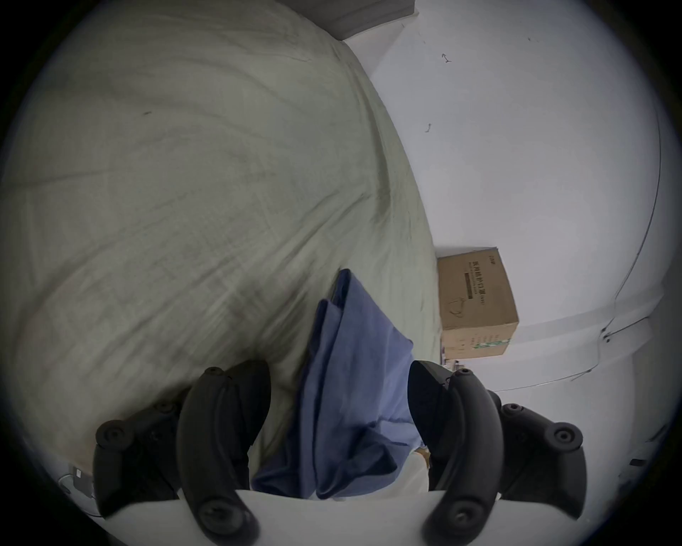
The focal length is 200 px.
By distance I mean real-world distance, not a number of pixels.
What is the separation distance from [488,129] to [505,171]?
27.0 centimetres

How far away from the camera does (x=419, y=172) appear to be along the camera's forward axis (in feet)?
3.221

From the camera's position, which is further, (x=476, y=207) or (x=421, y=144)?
(x=476, y=207)

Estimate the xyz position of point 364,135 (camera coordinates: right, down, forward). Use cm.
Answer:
(4.3, -25.3, 31.2)

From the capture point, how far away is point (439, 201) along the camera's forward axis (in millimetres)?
1084

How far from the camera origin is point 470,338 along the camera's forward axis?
1.046 metres

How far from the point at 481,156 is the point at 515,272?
41.47 inches

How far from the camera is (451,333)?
3.433ft

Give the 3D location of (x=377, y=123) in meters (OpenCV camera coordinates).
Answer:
(0.099, -0.407, 0.442)

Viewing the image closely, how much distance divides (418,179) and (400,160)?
47.3cm

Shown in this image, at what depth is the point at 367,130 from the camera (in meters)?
0.338

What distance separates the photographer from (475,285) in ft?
3.685

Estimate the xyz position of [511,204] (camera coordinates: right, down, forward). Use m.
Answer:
(1.070, -0.437, 0.921)

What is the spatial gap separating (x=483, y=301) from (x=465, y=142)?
913 millimetres

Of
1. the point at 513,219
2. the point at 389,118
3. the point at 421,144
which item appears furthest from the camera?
the point at 513,219

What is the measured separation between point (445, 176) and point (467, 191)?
0.562 feet

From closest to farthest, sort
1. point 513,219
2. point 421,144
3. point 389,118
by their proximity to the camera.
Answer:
point 389,118 → point 421,144 → point 513,219

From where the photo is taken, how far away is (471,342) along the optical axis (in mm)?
1071

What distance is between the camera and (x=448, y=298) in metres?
1.163

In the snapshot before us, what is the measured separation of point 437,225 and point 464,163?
1.475ft

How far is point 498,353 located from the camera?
1108 mm

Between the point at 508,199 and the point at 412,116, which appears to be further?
the point at 508,199

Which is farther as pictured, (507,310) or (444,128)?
(507,310)
